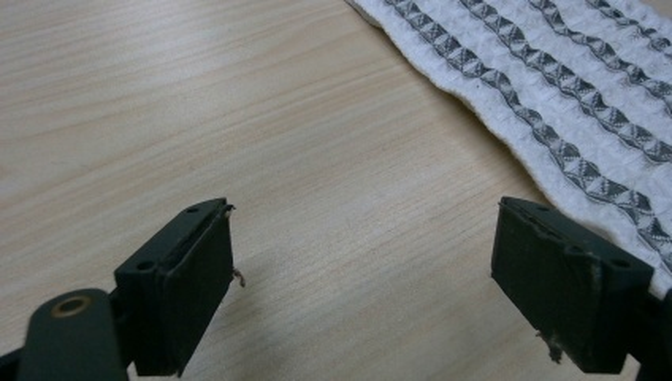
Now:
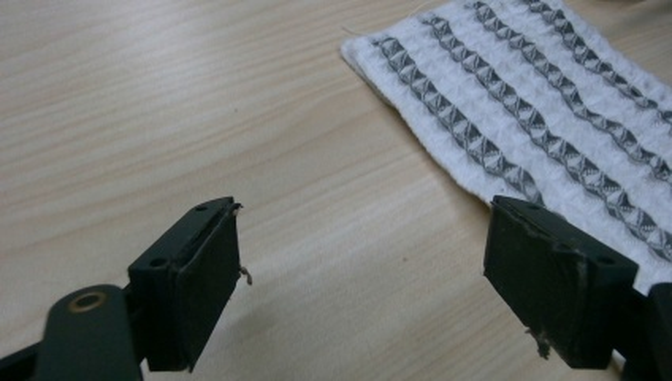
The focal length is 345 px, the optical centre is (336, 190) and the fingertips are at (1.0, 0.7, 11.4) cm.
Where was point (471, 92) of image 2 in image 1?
[453, 12]
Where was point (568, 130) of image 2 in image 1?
[547, 44]
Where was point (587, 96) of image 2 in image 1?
[568, 16]
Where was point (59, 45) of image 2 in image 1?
out of view
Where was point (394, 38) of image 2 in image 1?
out of view
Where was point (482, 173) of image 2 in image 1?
[460, 76]
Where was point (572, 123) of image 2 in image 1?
[552, 38]
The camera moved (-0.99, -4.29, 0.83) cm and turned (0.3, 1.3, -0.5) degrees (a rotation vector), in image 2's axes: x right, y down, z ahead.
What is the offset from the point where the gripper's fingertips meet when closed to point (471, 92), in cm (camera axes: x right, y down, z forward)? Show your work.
In image 1: (453, 12)
Lens distortion: small
With the camera's turn undone = (453, 12) rotated by (-0.3, -1.3, 0.5) degrees = (446, 17)
Disparity in y = 17 − 92 = -75 px
Pixels from centre = 17 − 190 = -173 px
Depth = (focal length × move down − pixels from centre × move ahead) ÷ disparity = (345 × (-4.29) − (-173) × 0.83) ÷ (-75) = (-1480.05 − (-143.59)) ÷ (-75) = -1336.46 ÷ (-75) = 17.8 cm
Right of the camera = (x − centre x) × depth ÷ focal length = (471 − 336) × 17.8 ÷ 345 = 7.0 cm
Down from the camera = (y − centre y) × depth ÷ focal length = (92 − 190) × 17.8 ÷ 345 = -5.1 cm
Offset = (right, down, depth) − fingertips = (7.0, -5.1, 17.8) − (1.0, 0.7, 11.4) = (6.0, -5.8, 6.4) cm
Between the fingers? no
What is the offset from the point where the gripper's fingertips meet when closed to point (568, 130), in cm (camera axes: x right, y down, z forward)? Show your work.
In image 1: (547, 44)
Lens distortion: small
With the camera's turn undone = (547, 44) rotated by (-0.3, -1.3, 0.5) degrees = (537, 50)
Disparity in y = 50 − 130 = -80 px
Pixels from centre = 50 − 190 = -140 px
Depth = (focal length × move down − pixels from centre × move ahead) ÷ disparity = (345 × (-4.29) − (-140) × 0.83) ÷ (-80) = (-1480.05 − (-116.2)) ÷ (-80) = -1363.85 ÷ (-80) = 17.0 cm
Right of the camera ≈ 11.6 cm
Down from the camera ≈ -3.0 cm
Offset = (right, down, depth) − fingertips = (11.6, -3.0, 17.0) − (1.0, 0.7, 11.4) = (10.6, -3.7, 5.6) cm
Between the fingers? no
